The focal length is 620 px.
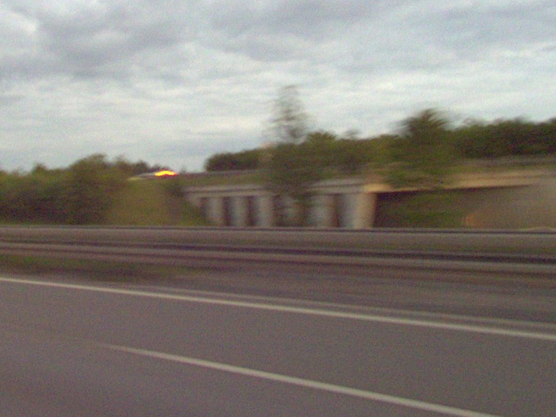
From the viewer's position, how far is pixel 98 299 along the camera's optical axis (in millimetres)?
10925

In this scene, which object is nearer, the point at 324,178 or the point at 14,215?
the point at 324,178

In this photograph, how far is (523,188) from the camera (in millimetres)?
56330

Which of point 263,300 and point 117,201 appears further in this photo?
point 117,201

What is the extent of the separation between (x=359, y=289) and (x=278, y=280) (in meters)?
2.17

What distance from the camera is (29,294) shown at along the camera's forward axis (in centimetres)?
1159

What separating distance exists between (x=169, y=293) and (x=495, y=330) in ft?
19.6

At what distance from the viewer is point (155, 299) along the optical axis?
36.4ft

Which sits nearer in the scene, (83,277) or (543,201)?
(83,277)

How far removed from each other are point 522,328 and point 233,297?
15.7ft

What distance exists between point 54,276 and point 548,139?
213 feet

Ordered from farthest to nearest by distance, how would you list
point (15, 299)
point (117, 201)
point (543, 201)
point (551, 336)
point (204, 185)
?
point (204, 185) → point (117, 201) → point (543, 201) → point (15, 299) → point (551, 336)

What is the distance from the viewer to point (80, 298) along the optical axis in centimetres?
1119

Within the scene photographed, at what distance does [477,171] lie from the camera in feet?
190

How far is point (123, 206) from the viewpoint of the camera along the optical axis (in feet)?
205

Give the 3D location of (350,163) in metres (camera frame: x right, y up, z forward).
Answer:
(6.10, 3.91, 57.53)

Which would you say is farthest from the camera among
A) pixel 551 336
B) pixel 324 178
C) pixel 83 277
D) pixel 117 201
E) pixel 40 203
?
pixel 117 201

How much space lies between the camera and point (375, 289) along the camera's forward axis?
42.2ft

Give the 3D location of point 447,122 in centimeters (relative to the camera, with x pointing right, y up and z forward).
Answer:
(920, 470, 3739)

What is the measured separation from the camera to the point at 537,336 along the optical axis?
324 inches

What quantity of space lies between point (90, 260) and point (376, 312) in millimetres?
7260

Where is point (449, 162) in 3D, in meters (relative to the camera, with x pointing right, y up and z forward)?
(9.36, 2.52, 37.69)

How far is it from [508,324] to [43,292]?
327 inches
